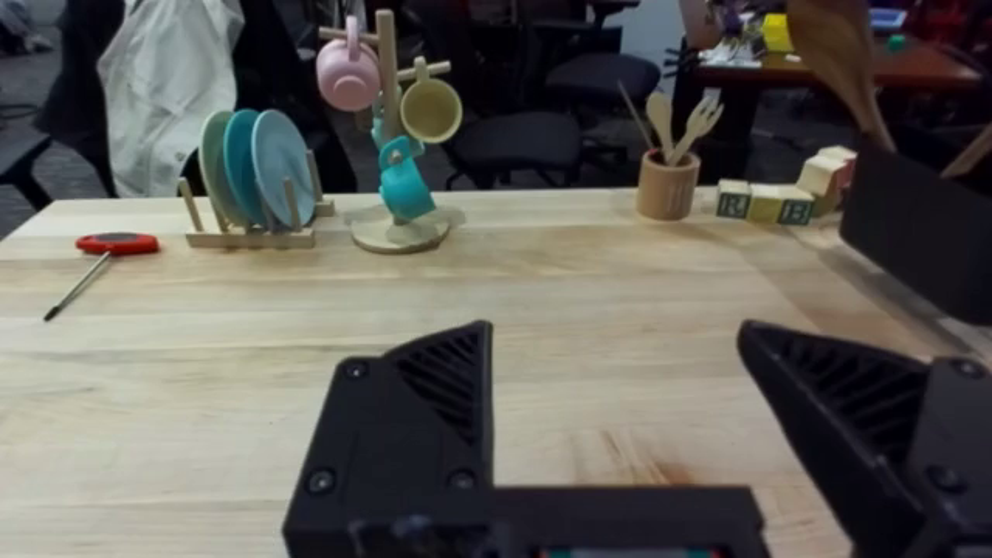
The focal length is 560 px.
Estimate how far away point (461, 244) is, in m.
0.57
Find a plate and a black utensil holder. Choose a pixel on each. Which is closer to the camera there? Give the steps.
Plate: pixel (276, 140), depth ~ 55.5 cm
Black utensil holder: pixel (918, 216), depth ~ 42.1 cm
Comparison: 42.1 < 55.5
Closer: black utensil holder
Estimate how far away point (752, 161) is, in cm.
286.4
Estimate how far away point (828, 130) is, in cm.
323.4
